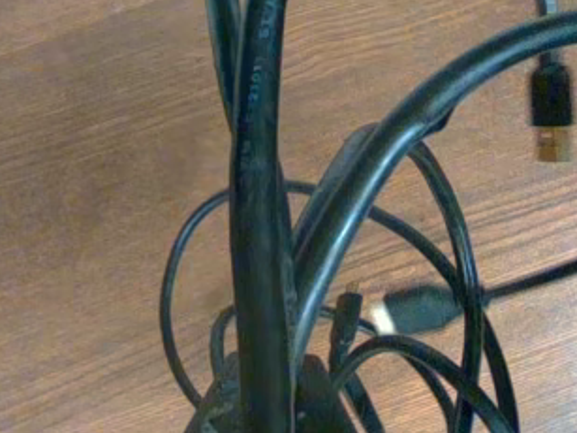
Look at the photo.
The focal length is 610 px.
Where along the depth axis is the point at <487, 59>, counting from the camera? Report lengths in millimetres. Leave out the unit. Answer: 102
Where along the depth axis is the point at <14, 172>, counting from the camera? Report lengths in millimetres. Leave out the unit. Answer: 449
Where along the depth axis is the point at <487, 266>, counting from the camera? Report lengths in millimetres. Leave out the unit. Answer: 425
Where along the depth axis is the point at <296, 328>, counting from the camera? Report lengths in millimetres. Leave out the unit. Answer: 80
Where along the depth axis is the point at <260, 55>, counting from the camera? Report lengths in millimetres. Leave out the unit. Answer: 82
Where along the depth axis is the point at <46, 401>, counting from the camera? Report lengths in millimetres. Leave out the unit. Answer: 418
